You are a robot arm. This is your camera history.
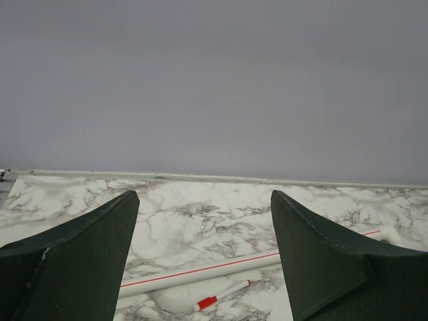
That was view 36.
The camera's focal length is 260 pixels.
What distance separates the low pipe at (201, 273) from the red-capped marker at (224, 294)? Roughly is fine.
Looks like 54 mm.
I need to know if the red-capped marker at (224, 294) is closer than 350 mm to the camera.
No.
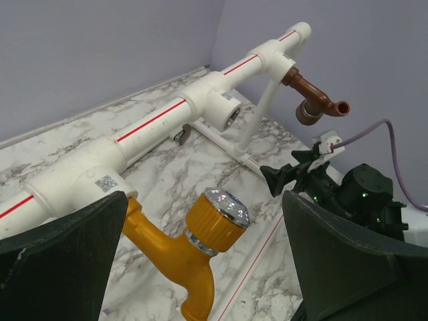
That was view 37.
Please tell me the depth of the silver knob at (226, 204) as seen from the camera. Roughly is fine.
Roughly 165 mm from the viewpoint.
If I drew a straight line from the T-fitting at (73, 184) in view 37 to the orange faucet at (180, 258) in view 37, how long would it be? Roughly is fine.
87 mm
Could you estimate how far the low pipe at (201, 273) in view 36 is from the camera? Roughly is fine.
Depth: 476 mm.
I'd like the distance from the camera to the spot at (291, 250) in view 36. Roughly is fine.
Its depth is about 110 mm.
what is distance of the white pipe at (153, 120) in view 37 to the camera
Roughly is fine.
Roughly 229 mm from the viewpoint.
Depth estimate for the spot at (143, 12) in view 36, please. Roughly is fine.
It's roughly 357 mm from the lens.
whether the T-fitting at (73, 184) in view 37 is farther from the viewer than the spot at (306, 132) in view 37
No.
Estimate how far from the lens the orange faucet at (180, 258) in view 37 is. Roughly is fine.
The orange faucet at (180, 258) in view 37 sits about 173 mm away.
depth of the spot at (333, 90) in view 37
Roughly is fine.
The spot at (333, 90) in view 37 sits about 753 mm away.
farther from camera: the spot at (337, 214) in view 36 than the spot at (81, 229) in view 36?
Yes.
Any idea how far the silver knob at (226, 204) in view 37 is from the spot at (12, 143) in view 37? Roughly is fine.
I'd say 664 mm.
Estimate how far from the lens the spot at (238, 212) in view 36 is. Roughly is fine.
The depth is 587 mm.
